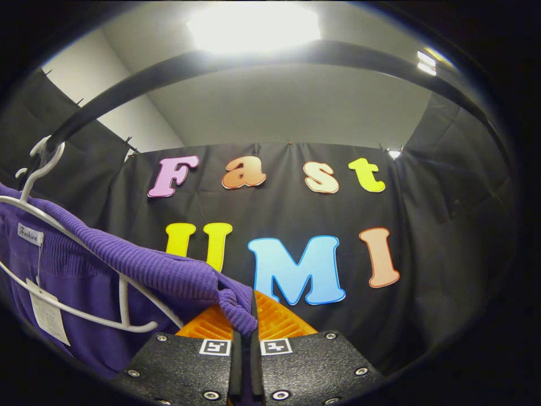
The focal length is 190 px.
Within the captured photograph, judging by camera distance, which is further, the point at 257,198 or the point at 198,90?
the point at 198,90

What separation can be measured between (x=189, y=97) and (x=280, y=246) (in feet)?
7.051

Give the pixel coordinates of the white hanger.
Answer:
(124, 301)

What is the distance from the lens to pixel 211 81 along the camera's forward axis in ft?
4.825

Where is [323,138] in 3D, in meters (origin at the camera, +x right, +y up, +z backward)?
(0.774, 1.015, -2.336)

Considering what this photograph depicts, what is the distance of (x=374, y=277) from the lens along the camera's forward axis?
1.852ft

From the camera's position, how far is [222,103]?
5.942 ft

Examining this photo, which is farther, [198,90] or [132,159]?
[198,90]

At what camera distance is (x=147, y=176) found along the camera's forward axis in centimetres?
89.3

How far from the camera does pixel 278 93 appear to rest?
1.661 meters

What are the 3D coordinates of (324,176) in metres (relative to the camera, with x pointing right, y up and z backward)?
(0.281, 0.153, -0.900)

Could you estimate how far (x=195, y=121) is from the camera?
208.9cm

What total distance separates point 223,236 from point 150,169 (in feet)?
2.310

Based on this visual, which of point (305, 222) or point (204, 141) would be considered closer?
point (305, 222)

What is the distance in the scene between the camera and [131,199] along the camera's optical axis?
0.797 meters

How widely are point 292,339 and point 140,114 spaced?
2546mm

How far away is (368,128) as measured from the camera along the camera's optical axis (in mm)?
1971

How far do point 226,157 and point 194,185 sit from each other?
0.909ft
